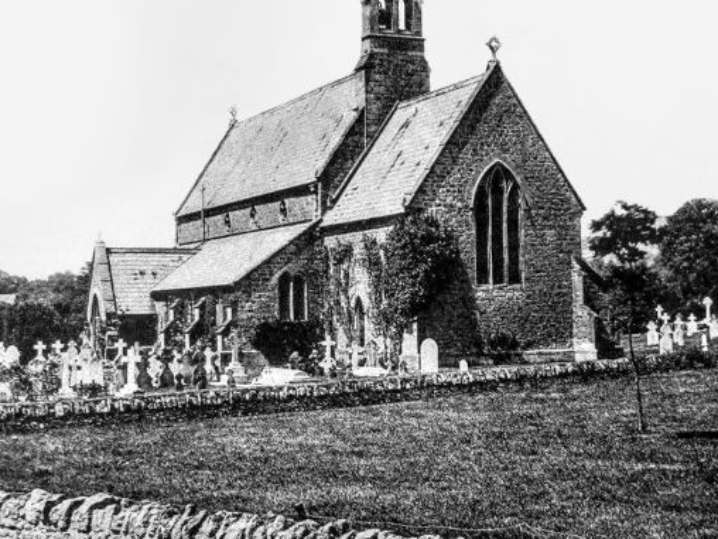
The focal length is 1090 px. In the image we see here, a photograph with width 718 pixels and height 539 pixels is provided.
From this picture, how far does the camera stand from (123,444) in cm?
1972

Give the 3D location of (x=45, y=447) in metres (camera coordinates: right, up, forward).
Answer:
(-5.66, -3.22, 19.59)

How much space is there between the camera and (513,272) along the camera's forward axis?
1484 inches

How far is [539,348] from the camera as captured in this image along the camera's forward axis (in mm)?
37306

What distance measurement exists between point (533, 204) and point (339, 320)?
8113 millimetres

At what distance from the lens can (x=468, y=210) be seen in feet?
121

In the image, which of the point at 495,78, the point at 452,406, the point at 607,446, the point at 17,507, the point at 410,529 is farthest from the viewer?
the point at 495,78

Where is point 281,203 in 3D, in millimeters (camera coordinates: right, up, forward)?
(-3229, 2786, 45503)

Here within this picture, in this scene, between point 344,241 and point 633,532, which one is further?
point 344,241

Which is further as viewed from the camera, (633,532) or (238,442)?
(238,442)

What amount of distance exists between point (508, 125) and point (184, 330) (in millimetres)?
15053

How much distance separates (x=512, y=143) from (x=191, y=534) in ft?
94.1

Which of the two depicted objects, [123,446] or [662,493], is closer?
[662,493]

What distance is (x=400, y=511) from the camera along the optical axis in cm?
1289

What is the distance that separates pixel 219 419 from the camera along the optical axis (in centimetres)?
2314

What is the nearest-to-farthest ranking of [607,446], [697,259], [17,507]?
[17,507], [607,446], [697,259]

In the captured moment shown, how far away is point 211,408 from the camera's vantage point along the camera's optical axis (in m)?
23.4

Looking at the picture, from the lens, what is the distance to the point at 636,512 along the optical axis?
12.2 meters

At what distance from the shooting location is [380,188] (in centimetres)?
3884

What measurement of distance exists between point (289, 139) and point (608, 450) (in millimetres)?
33624

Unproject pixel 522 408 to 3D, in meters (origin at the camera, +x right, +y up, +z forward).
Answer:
(3.36, -2.85, 22.49)

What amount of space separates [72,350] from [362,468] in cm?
1894

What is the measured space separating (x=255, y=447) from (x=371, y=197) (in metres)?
21.1
